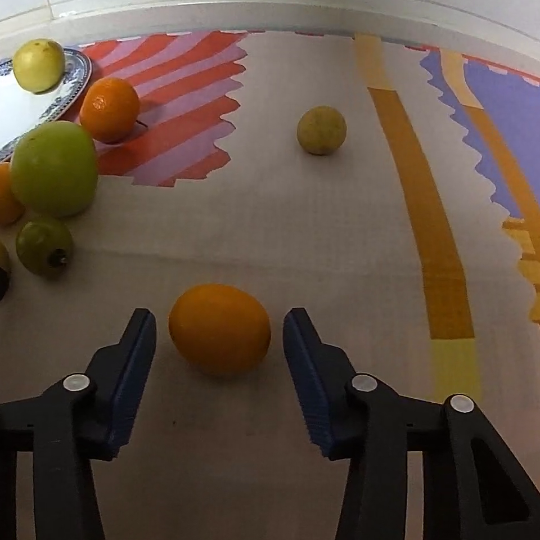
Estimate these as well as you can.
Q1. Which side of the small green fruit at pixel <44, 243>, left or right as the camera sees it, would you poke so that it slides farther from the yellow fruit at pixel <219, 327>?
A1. Right

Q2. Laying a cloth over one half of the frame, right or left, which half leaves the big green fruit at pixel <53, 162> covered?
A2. Left

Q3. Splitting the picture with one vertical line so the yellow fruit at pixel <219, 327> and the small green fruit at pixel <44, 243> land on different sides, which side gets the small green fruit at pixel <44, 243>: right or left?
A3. Left

